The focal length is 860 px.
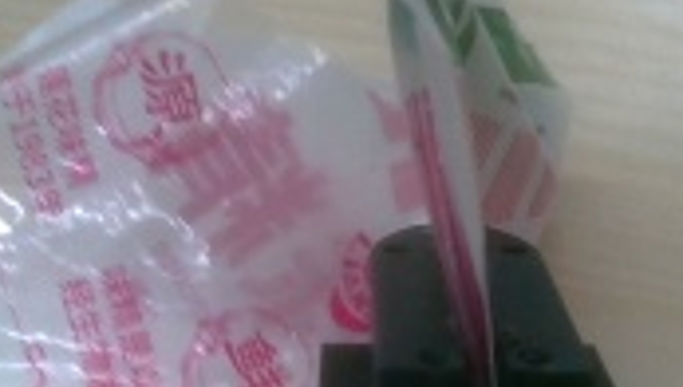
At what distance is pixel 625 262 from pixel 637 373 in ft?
0.074

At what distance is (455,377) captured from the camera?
76 mm

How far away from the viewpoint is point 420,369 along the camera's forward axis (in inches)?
2.99

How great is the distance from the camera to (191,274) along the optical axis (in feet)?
0.556

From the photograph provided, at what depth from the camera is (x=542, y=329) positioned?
0.082m

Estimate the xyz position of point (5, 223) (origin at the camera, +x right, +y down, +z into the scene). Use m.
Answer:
(-0.071, 0.007, 0.185)

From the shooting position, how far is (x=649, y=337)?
0.467 ft

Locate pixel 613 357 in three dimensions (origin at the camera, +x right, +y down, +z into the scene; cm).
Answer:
(4.6, 2.8, 14.1)

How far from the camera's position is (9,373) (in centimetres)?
15.5

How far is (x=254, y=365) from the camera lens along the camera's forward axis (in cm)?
14.8

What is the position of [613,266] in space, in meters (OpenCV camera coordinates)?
(0.049, 0.013, 0.153)

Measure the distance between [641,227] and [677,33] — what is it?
55 millimetres

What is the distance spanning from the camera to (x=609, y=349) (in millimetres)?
142

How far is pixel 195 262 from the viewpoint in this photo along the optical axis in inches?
6.70
